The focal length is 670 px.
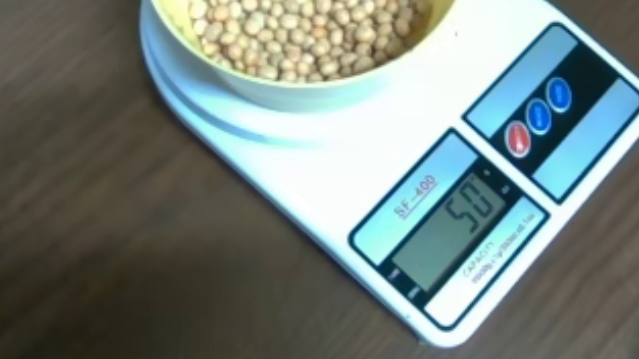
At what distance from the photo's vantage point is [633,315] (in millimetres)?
268

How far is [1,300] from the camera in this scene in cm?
27.5

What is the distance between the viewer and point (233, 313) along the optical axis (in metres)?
0.27

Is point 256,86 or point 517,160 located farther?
point 517,160

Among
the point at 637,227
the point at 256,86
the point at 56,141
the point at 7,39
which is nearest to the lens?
the point at 256,86

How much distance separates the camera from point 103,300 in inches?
10.79

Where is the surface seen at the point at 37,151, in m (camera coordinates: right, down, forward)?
(-0.127, -0.012, 0.302)

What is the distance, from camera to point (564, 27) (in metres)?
0.30

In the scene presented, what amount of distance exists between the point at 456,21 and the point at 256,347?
16.6cm

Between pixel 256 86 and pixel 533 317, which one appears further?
pixel 533 317

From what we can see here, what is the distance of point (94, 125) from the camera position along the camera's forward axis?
30.6 cm

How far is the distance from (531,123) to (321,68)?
94 millimetres

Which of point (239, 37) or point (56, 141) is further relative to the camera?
point (56, 141)

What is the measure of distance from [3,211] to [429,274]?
0.19 meters

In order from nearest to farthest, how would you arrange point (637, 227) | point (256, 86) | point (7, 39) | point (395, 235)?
1. point (256, 86)
2. point (395, 235)
3. point (637, 227)
4. point (7, 39)

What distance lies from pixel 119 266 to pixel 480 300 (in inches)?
5.90

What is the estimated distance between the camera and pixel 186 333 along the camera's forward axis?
268 mm

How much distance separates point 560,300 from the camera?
27.1cm

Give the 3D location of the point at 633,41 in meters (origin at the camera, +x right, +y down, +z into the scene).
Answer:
(0.151, -0.066, 0.320)

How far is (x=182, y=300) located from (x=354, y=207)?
8.1 cm

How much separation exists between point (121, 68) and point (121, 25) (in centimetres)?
2.4

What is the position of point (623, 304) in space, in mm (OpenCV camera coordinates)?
(126, 52, 270)

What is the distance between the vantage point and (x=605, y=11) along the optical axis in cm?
32.7
